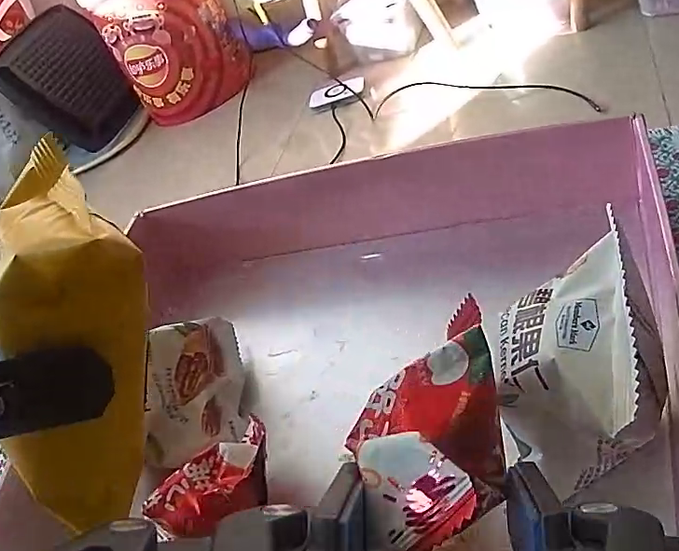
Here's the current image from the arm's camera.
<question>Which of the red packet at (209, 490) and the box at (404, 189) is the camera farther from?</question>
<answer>The farther one is the box.</answer>
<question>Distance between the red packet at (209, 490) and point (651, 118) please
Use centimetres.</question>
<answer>I'd say 81.8cm.</answer>
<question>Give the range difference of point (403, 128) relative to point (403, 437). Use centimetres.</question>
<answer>90.6cm more distance.</answer>
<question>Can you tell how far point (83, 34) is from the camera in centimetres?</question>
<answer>I'd say 143.5cm.</answer>
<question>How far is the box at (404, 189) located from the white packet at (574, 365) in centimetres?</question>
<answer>I get 15.7cm.</answer>
